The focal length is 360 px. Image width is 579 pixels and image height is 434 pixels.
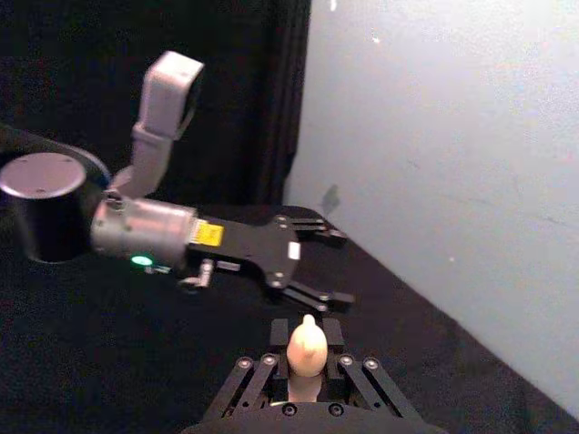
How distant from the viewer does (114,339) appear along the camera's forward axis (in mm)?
366

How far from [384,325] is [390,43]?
0.462 meters

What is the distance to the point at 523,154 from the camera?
411 mm

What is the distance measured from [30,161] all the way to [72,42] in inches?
23.05

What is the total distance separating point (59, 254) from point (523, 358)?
19.60 inches

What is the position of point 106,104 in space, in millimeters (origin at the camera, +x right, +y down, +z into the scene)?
(-405, -250, 785)

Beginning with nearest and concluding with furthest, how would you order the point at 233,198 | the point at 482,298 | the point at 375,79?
the point at 482,298 → the point at 375,79 → the point at 233,198

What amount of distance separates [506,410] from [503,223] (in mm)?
207

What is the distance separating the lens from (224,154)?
3.036 feet

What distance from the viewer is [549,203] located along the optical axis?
38.7 cm

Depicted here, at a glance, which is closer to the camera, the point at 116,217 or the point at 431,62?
the point at 116,217

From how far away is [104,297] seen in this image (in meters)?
0.429

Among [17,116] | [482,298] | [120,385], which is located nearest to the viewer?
[120,385]

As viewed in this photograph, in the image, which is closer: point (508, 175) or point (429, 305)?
point (508, 175)

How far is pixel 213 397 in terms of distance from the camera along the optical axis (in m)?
0.320

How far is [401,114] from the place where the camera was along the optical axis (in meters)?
0.588

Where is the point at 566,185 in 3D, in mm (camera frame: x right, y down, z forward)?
(289, -33, 371)

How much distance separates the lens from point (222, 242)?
0.310 meters

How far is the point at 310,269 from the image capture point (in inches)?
22.74

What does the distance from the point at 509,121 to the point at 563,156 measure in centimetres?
7.6

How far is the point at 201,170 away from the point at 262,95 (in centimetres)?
24.7

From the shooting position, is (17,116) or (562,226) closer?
(562,226)

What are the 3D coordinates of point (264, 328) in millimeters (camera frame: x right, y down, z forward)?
(-29, 132, 421)
